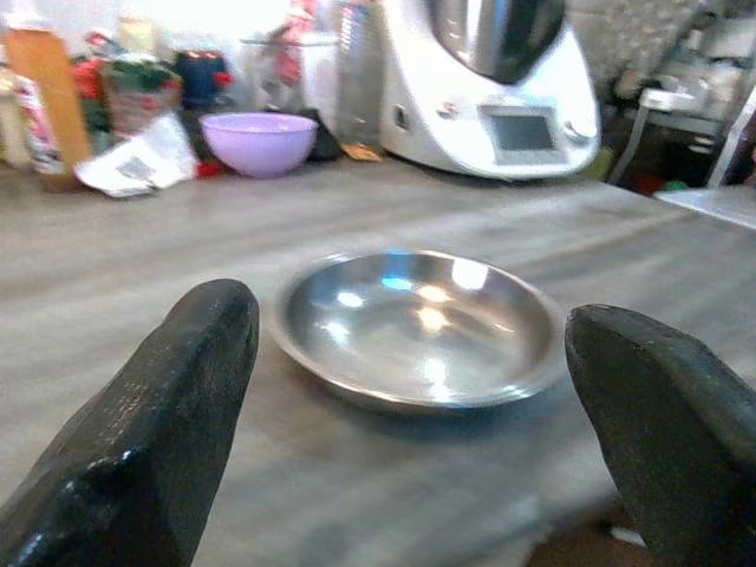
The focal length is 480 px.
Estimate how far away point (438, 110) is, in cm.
60.6
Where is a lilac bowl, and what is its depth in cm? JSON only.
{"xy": [255, 141], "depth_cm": 56.1}
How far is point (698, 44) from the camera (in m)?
0.82
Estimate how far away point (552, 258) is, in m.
0.43
